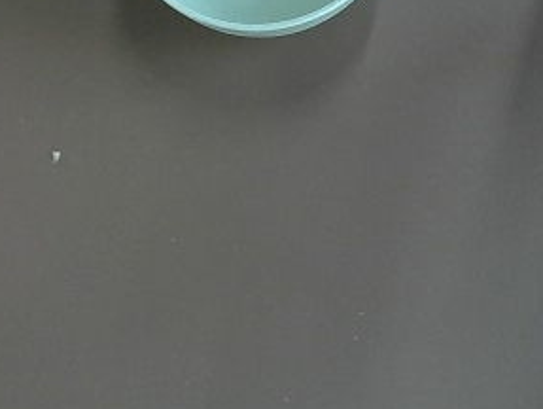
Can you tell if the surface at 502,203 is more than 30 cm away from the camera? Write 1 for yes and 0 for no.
1
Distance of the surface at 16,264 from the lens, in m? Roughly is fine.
0.45 m
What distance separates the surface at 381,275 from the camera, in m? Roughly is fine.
0.43 m
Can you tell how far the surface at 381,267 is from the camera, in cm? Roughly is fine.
43 cm
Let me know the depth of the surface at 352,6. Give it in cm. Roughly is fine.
45 cm
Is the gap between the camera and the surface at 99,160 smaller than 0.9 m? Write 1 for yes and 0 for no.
1
